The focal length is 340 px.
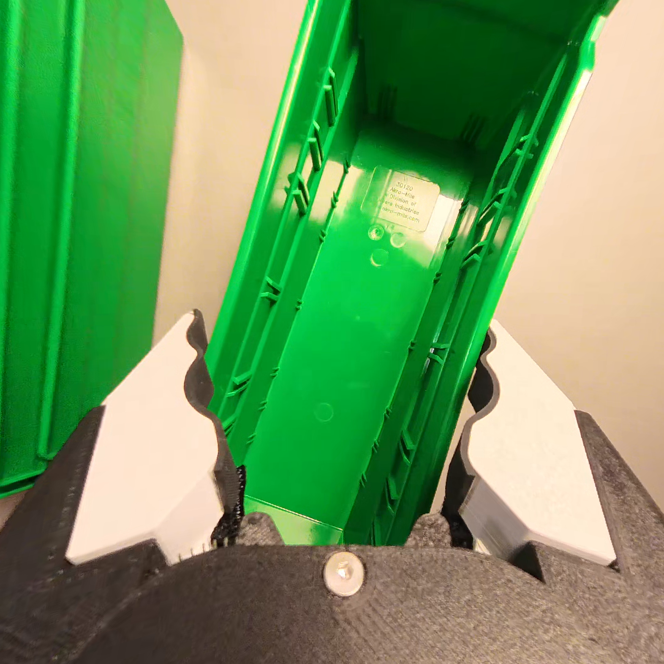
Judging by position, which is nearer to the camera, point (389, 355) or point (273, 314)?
point (273, 314)

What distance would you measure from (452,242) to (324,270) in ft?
0.258

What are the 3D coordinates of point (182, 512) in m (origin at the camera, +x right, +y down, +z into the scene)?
(-0.027, 0.033, 0.063)

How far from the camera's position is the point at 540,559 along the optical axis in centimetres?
5.4

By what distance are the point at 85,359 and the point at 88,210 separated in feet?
0.258

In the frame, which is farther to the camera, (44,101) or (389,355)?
(389,355)

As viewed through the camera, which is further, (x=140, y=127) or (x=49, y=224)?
(x=140, y=127)

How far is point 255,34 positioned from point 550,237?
0.256m

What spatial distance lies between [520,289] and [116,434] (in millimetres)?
259

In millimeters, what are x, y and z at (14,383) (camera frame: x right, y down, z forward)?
(-137, 23, 153)

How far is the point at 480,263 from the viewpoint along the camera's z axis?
13.9cm

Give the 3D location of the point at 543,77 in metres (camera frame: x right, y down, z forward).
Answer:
(0.094, -0.111, 0.148)

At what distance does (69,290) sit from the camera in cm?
17.3

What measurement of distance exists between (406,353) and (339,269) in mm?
67

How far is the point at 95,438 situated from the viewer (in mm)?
76

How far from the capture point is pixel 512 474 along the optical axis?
0.068 meters

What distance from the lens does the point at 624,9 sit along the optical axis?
0.748ft

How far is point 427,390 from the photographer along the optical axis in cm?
15.3

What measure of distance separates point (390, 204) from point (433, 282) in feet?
0.183

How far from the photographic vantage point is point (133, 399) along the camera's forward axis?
87mm

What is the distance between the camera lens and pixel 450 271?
0.182 metres

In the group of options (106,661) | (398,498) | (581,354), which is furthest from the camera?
(581,354)

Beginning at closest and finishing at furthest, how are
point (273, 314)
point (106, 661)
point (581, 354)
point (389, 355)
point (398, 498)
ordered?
point (106, 661) < point (398, 498) < point (273, 314) < point (389, 355) < point (581, 354)
